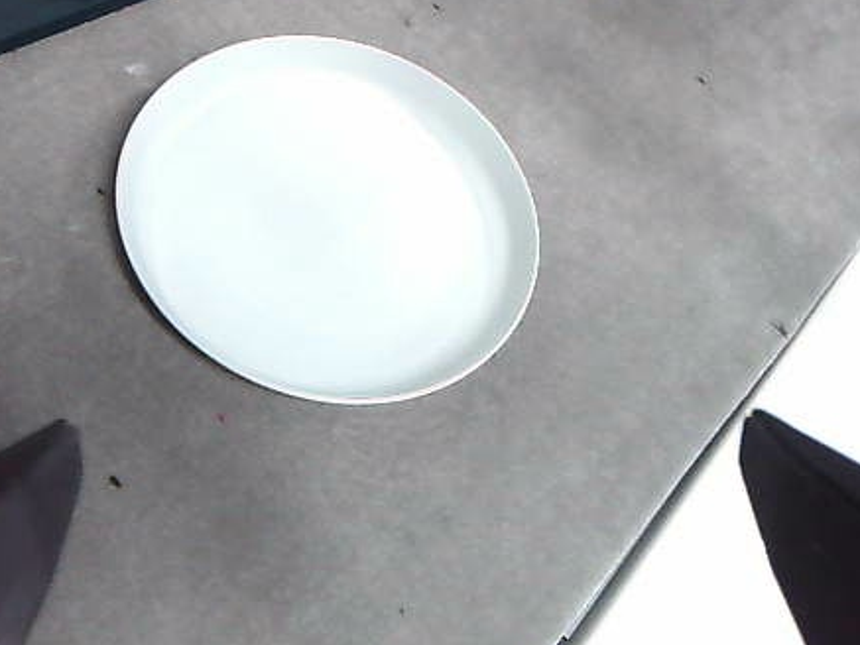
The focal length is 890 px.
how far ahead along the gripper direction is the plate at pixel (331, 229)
26.9 cm in the pointing direction.
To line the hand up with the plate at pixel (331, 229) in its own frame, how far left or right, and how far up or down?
Move 3.8 cm to the left and 7.1 cm down.
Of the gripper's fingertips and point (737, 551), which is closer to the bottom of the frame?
Point (737, 551) is closer to the bottom edge than the gripper's fingertips.
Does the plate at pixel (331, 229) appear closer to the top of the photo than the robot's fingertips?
Yes.
